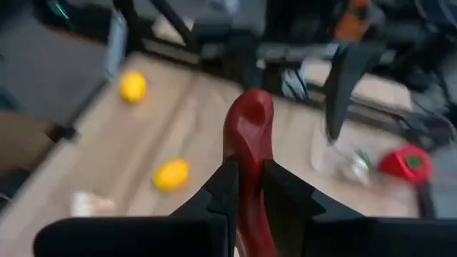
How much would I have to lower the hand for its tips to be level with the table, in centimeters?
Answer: I'd estimate 33.4 cm.
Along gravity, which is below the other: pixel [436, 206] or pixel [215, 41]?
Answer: It's pixel [436, 206].
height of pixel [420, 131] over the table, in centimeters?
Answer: Its height is 3.2 cm.
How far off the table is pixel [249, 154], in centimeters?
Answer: Its height is 34.2 cm.
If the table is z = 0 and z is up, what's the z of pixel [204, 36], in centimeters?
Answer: Its height is 31.2 cm.
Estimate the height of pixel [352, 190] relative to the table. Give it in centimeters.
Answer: It's 0.0 cm up.
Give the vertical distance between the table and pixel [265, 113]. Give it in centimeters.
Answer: It's 34.9 cm up.
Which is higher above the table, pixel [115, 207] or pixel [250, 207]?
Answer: It's pixel [250, 207].
